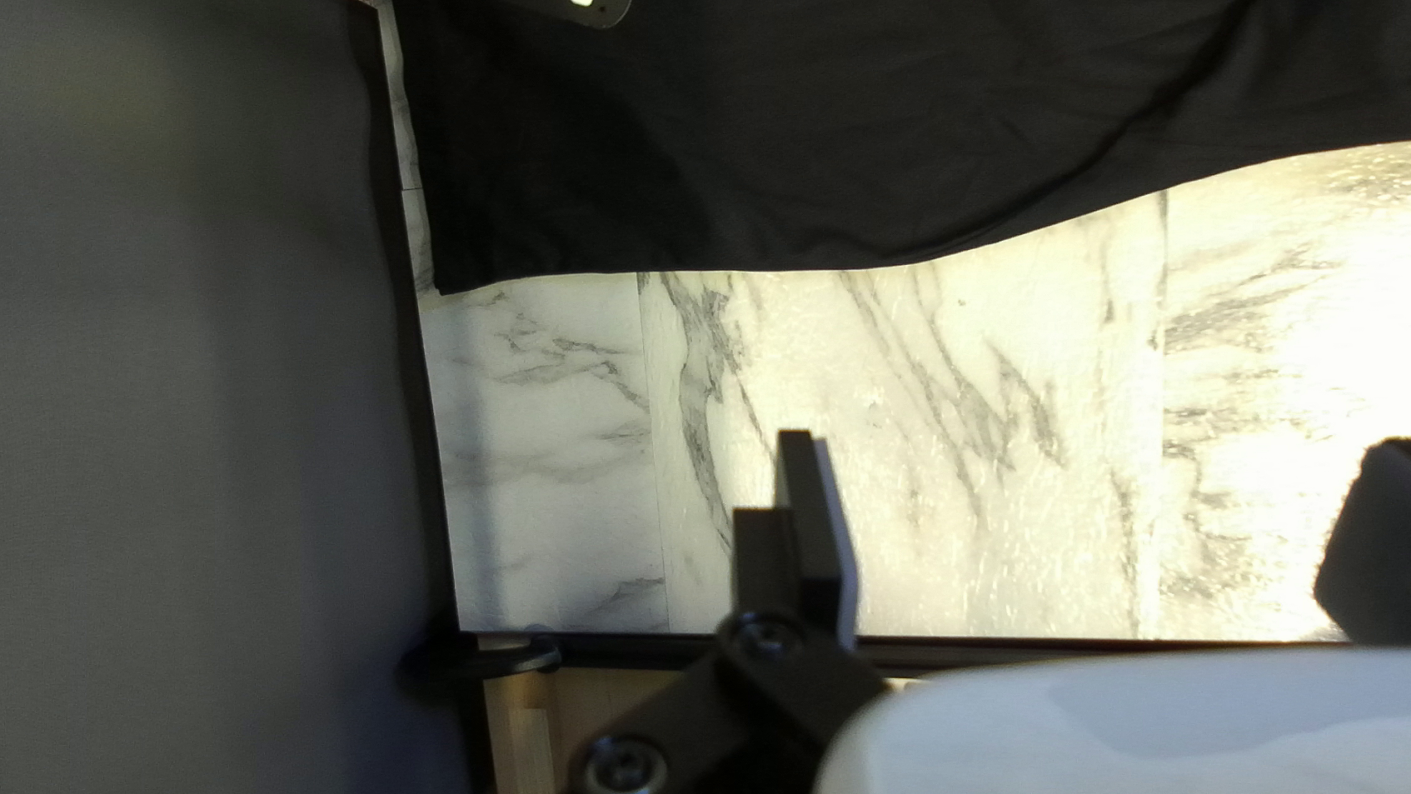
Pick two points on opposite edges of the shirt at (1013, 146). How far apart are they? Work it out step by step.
Physical size: about 53.7 cm
Edges: (419, 146), (1358, 146)
Size in pixels = 1358 - 419 = 939 px
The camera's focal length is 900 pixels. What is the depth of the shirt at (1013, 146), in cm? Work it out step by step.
Depth = focal length * physical size / size in pixels = 900 * 53.7 / 939 = 51.5 cm
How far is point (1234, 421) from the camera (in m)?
0.508
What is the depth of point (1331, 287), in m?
0.483
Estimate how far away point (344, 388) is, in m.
0.573
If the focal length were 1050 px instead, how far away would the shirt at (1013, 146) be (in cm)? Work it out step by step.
Depth = focal length * physical size / size in pixels = 1050 * 53.7 / 939 = 60.0 cm
